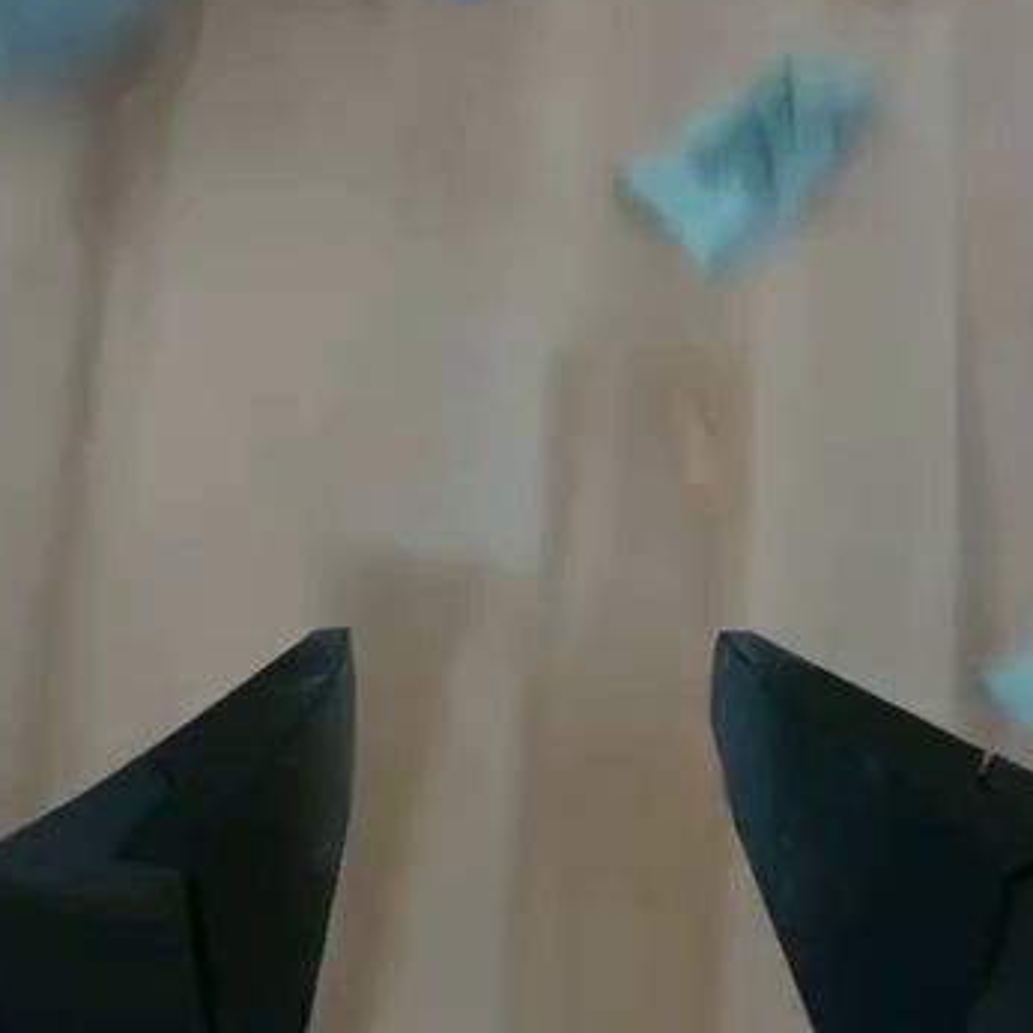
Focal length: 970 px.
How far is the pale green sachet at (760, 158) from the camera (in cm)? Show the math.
Actual size ≈ 3.1 cm
Opposite edges: (720, 102), (802, 215)
Size in the image = √((802 - 720)² + (215 - 102)²) = 140 px
Distance from the camera = focal length × actual size / size in the image = 970 × 3.1 / 140 = 21.5 cm
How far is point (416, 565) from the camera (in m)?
0.20
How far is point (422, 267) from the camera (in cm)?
21.1
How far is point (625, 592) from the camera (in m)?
0.20
